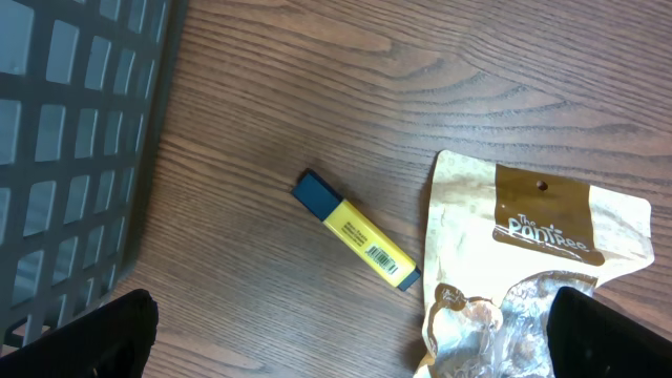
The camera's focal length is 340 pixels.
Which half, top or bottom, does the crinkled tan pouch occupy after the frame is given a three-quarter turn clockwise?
top

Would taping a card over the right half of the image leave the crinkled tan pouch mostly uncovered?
no

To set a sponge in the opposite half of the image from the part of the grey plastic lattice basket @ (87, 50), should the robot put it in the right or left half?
right

